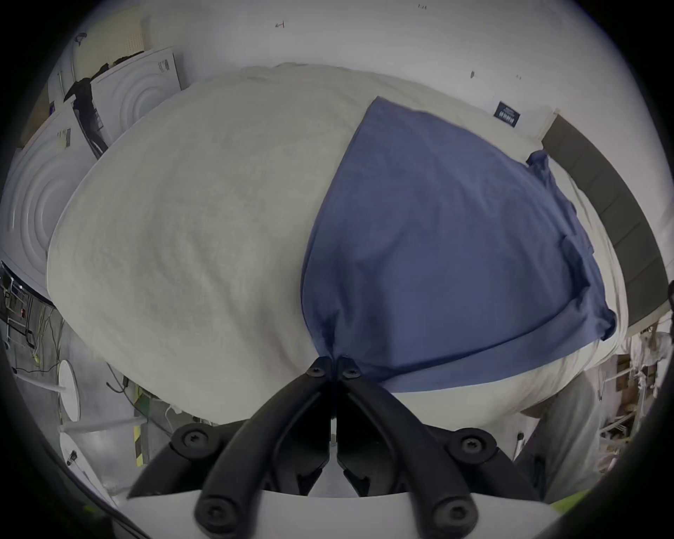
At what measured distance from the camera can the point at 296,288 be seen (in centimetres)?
14.6

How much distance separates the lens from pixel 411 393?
0.425 ft

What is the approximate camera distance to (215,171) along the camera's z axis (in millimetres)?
192

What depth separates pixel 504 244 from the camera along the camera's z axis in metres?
0.18

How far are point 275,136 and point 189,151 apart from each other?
0.459 feet

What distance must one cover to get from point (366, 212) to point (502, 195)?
246 mm

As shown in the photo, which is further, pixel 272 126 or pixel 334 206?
pixel 272 126

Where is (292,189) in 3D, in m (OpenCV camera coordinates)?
(-0.044, -0.081, 0.185)

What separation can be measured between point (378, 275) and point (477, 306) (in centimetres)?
10.3

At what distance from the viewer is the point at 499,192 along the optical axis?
0.23 m

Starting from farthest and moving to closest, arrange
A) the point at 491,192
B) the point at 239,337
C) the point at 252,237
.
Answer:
1. the point at 491,192
2. the point at 252,237
3. the point at 239,337

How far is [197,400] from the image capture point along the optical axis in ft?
0.34

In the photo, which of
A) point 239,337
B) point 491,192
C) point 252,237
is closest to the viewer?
point 239,337

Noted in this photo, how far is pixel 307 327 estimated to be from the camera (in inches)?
5.39

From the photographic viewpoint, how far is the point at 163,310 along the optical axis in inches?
4.90

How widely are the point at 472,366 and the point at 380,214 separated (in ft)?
0.54

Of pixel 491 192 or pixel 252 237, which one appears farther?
pixel 491 192

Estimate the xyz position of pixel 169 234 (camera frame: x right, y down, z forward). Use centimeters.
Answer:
(-16.9, -3.7, 15.3)

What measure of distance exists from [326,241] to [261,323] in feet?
0.27

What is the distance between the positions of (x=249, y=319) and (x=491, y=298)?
21.8 centimetres

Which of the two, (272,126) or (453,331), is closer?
(453,331)

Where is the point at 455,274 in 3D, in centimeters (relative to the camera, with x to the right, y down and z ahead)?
(10.9, 0.4, 16.4)

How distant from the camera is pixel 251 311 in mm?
136
